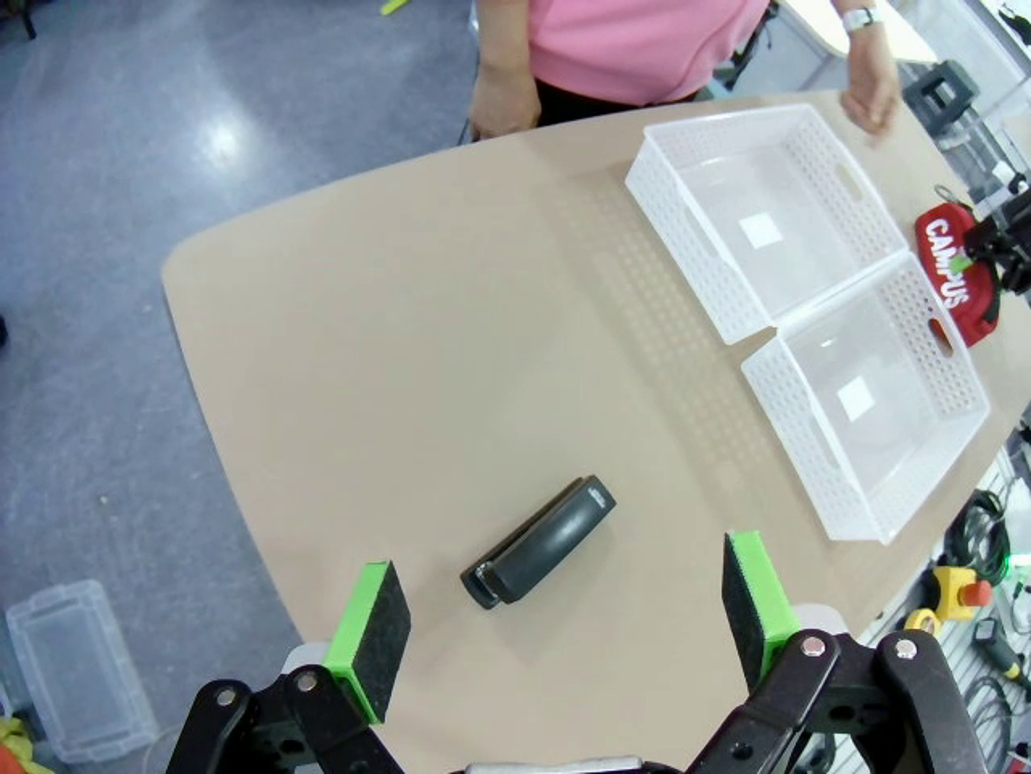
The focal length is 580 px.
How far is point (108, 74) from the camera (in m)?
1.43
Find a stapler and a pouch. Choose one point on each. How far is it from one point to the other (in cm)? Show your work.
Stapler: at (542, 540), depth ~ 37.9 cm
Pouch: at (951, 274), depth ~ 63.1 cm
Gap across the image ~ 63.3 cm
Depth gap = 63.1 - 37.9 = 25.2 cm
Distance = sqrt(gap across the image**2 + depth gap**2) = sqrt(63.3**2 + 25.2**2) = 68.1 cm
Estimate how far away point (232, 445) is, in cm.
38.8
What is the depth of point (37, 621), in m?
0.94
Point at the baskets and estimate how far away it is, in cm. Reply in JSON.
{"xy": [788, 437], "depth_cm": 49.9}
